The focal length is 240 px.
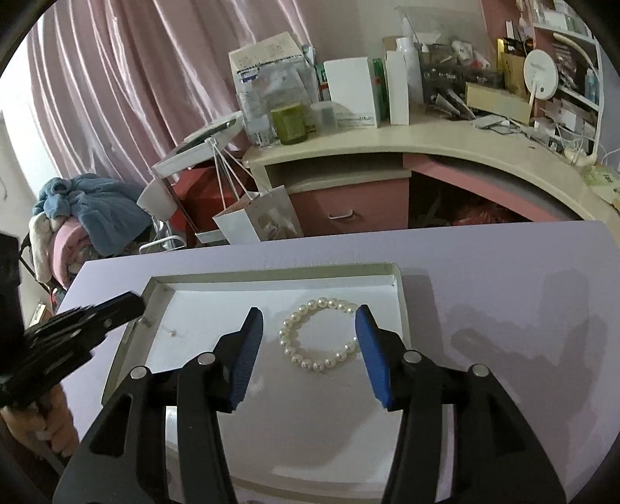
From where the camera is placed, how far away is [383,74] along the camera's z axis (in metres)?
0.447

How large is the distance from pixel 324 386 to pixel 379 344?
10.5 cm

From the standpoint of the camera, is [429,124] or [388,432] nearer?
[388,432]

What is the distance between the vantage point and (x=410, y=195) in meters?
0.597

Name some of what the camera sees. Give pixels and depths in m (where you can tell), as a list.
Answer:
- lilac table (504,279): 0.178 m
- cluttered beige desk (388,144): 0.458 m
- shallow white tray (271,277): 0.235 m
- white paper bag (256,217): 0.547 m
- white pearl bracelet (320,335)

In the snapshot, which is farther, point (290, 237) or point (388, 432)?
point (290, 237)

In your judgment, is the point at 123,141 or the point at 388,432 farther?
the point at 123,141

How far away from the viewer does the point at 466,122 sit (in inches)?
18.89

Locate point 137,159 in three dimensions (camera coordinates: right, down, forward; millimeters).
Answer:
(-796, -428, 837)

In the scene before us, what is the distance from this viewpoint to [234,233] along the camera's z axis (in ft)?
1.894

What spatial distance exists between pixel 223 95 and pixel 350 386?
0.912 meters

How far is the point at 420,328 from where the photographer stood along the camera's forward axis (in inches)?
6.96

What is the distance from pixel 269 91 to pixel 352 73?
0.672 feet

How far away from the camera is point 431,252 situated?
0.741 ft

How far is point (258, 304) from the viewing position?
0.757 feet

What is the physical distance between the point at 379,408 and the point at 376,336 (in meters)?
0.098

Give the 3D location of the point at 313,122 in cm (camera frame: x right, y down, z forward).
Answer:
(0.9, -32.5, 54.0)

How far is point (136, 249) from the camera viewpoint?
3.014 ft
